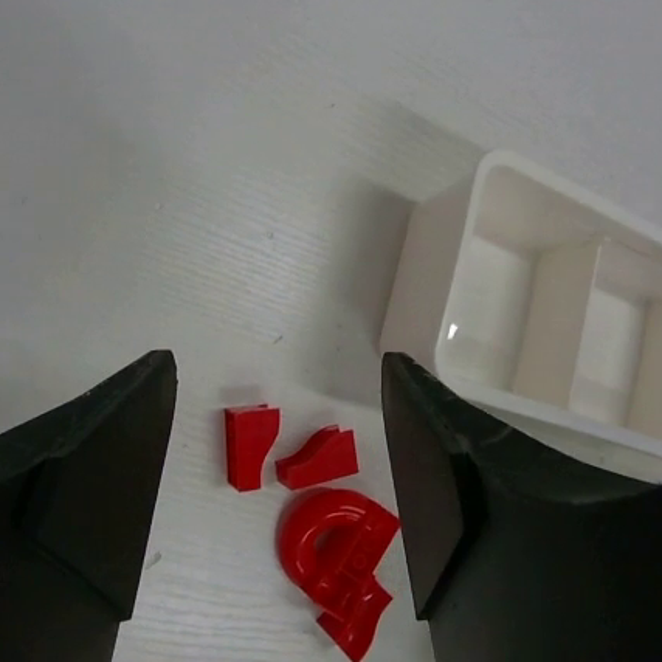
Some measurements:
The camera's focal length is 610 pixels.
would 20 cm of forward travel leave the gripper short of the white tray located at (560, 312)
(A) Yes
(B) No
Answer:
B
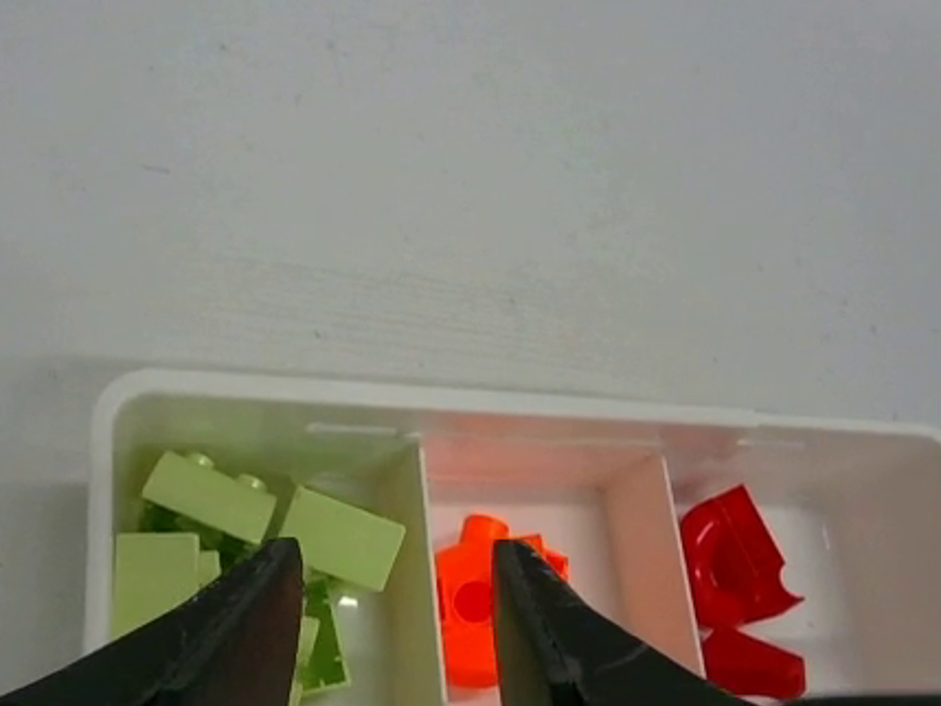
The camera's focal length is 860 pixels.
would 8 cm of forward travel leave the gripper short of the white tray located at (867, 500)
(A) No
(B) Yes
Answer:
B
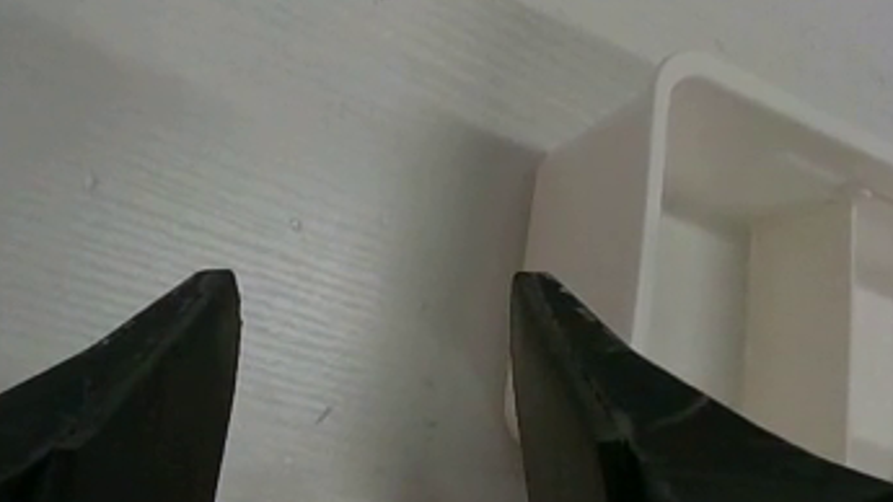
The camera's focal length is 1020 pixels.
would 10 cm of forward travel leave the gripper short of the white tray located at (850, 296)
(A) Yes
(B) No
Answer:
B
